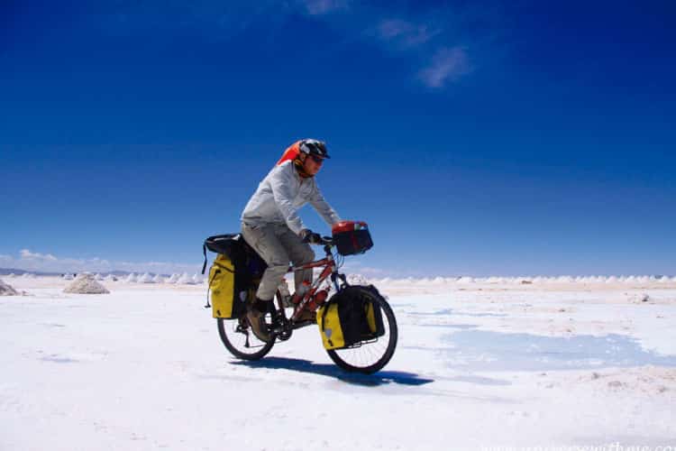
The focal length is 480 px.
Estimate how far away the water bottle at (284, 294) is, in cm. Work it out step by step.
Edges: (281, 278), (288, 307)
Physical span: about 30.8 cm
Span in pixels = sqrt((288 - 281)^2 + (307 - 278)^2) = 30 px
Depth = focal length * physical span / span in pixels = 480 * 30.8 / 30 = 492.8 cm
